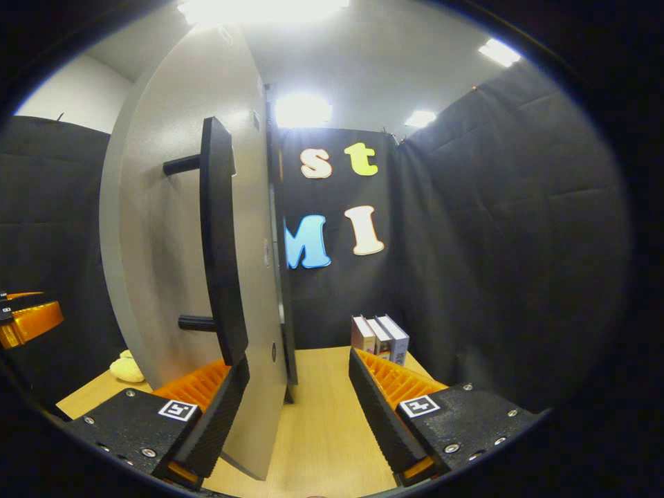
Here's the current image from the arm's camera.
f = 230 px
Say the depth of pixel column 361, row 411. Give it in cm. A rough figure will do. 41 centimetres, roughly.
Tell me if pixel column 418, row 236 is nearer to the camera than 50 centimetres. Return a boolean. False
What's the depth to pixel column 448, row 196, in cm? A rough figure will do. Roughly 92 centimetres from the viewpoint.
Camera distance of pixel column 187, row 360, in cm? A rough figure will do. It's 10 centimetres away.
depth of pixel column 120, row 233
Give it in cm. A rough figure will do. It's 6 centimetres away.
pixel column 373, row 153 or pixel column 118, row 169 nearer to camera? Pixel column 118, row 169 is closest.
